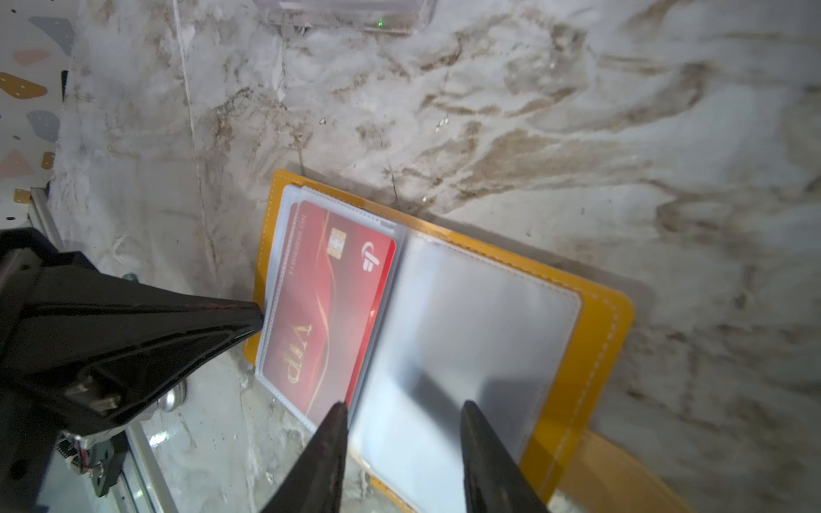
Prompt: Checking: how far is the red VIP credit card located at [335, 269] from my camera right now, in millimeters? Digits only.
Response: 120

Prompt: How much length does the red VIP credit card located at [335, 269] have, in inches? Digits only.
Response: 3.3

